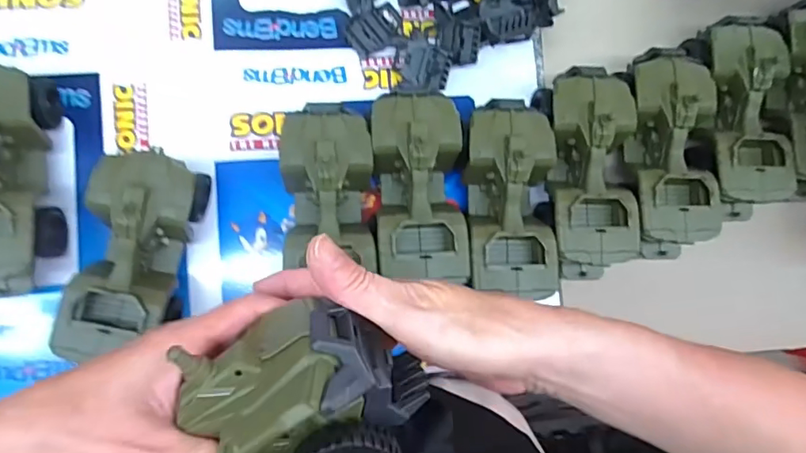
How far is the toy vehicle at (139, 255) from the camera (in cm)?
45.5
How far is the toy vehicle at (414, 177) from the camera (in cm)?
49.0
